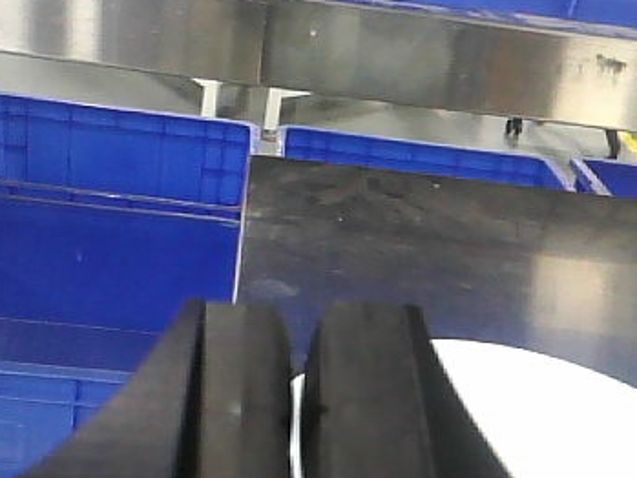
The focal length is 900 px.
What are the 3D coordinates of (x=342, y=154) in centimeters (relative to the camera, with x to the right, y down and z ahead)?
(3.6, -12.9, 137.2)

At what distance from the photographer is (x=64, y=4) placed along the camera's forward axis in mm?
537

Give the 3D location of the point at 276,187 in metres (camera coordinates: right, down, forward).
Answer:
(-0.026, -0.032, 0.547)

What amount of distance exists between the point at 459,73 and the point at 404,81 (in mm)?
34

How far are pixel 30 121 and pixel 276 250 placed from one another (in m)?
0.99

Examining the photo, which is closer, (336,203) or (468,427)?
(468,427)

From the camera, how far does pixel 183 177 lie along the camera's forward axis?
1419 millimetres

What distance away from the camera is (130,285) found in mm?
1108

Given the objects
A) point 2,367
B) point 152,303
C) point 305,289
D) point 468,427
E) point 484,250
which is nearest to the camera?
point 468,427

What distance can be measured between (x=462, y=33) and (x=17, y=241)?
698 millimetres

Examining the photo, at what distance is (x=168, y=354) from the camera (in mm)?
103

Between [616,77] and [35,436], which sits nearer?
[616,77]

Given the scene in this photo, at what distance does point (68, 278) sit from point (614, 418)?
2.854 ft

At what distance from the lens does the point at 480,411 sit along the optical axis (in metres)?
0.34

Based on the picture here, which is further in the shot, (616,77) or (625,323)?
(616,77)

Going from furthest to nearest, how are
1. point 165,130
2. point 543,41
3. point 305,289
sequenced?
point 165,130 > point 543,41 > point 305,289

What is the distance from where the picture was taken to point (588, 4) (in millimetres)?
620

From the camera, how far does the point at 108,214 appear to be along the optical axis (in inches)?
41.89

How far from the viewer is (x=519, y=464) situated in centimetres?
33.4

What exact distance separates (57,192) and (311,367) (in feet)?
3.35

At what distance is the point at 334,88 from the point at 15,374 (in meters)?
0.38

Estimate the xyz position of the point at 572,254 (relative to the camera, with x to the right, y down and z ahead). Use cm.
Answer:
(14.3, 0.8, 52.3)

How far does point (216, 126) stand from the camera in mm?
1375
